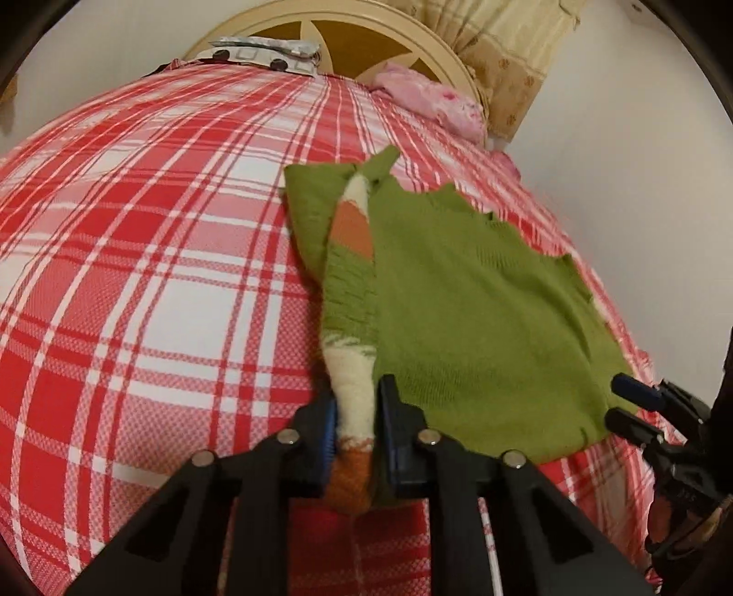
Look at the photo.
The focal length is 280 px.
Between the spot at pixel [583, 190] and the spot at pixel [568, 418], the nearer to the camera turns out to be the spot at pixel [568, 418].
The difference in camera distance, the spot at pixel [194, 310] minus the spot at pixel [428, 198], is -151 millimetres.
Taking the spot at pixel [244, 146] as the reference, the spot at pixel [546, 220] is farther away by 398 millimetres.
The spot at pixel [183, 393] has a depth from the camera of 98 millimetres.
